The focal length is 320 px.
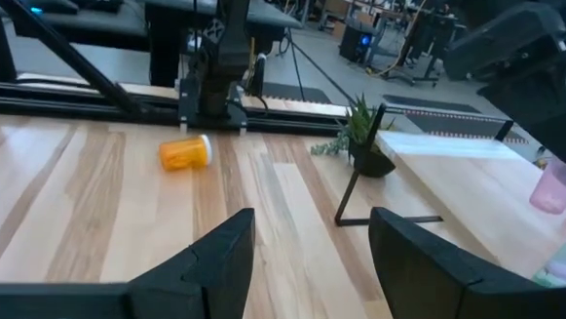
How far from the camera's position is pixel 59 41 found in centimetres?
46.9

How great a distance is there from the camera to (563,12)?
0.688ft

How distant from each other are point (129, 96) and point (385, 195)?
18.41 inches

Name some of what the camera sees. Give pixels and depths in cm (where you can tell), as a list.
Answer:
- white-capped pink bottle (555, 188): 24.2 cm
- small green plant (363, 137)

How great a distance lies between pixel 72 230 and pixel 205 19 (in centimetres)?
67.7

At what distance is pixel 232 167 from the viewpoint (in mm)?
505

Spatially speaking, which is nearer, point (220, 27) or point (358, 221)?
point (358, 221)

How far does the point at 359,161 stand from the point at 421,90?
4414 millimetres

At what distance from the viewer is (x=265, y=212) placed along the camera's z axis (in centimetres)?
43.3

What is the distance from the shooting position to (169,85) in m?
0.932

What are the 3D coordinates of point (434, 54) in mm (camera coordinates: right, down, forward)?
(2156, -1492, 4495)

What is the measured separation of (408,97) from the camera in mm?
3961

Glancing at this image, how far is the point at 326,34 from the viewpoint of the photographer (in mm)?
5501

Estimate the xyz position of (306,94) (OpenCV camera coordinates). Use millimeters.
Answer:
(240, -667, 3262)

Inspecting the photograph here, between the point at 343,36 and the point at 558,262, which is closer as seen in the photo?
the point at 558,262

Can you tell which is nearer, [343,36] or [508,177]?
[508,177]

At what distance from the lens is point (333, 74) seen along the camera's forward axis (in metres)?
4.063

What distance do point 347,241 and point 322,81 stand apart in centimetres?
351.3
